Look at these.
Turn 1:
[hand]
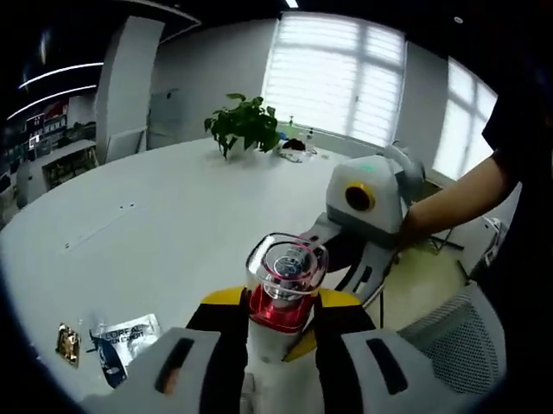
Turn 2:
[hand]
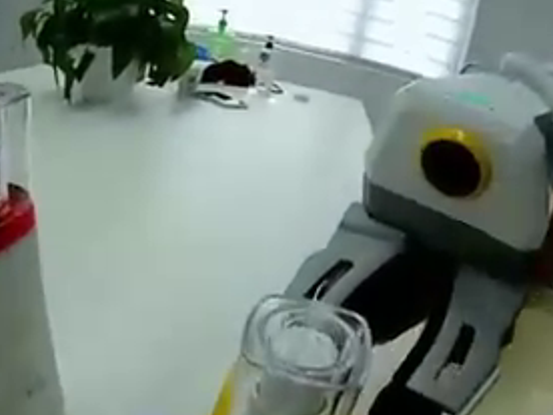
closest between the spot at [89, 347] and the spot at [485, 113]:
the spot at [485, 113]
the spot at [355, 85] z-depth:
221.9 centimetres
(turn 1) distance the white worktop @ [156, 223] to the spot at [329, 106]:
227.2 centimetres
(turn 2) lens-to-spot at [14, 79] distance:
104.7 centimetres
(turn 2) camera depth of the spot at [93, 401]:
20.2 centimetres
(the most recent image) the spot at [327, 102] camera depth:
144.6 centimetres
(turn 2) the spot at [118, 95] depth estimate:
88.9 centimetres
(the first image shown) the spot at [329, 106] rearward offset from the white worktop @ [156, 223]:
164.4 centimetres
